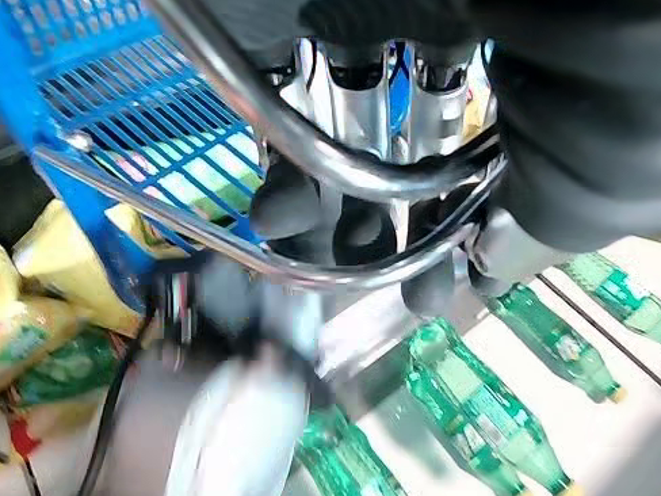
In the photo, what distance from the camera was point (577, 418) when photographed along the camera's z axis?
0.46 metres

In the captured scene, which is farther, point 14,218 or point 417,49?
point 14,218

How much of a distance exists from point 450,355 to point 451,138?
0.31 metres

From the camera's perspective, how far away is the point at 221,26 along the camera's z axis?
0.07m

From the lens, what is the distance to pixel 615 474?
423 mm

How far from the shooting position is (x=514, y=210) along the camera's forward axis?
0.08 metres

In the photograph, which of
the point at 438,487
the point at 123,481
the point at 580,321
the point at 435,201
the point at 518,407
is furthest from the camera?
the point at 580,321

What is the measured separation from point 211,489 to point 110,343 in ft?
1.31

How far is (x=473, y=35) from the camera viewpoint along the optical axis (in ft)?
0.22

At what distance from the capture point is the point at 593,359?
1.571ft

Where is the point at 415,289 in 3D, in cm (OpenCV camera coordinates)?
(2.5, 1.2, 12.2)

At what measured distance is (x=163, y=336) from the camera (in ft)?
0.66

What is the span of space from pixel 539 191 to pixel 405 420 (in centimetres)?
46.2

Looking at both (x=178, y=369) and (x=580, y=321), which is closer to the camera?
(x=178, y=369)

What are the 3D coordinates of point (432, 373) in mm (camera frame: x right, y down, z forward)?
(100, 123, 398)

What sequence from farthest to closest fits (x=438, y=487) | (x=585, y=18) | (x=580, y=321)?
(x=580, y=321), (x=438, y=487), (x=585, y=18)

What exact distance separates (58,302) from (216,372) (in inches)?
14.98

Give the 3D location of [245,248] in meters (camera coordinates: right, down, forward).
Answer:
(-0.022, 0.000, 0.115)

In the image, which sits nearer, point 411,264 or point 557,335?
point 411,264

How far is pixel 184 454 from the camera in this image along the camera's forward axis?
0.17 m

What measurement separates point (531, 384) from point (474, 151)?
0.49m

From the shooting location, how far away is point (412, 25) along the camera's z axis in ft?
0.23
